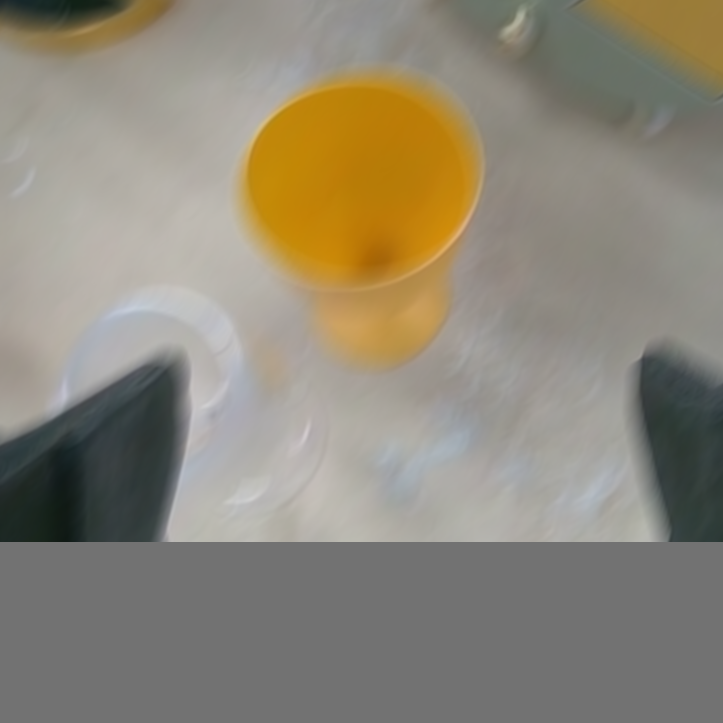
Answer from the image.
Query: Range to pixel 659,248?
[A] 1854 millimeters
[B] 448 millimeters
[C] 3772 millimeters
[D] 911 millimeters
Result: B
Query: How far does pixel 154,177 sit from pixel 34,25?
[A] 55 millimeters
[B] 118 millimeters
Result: B
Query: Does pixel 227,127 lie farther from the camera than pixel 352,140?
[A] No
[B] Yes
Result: B
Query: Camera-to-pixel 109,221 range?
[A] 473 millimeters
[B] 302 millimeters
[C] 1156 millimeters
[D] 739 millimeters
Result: A
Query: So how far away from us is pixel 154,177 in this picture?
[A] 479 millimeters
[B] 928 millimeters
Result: A
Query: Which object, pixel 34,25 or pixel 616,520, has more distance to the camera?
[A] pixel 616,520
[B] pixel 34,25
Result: B
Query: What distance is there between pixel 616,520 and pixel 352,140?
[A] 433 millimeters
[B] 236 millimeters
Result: B
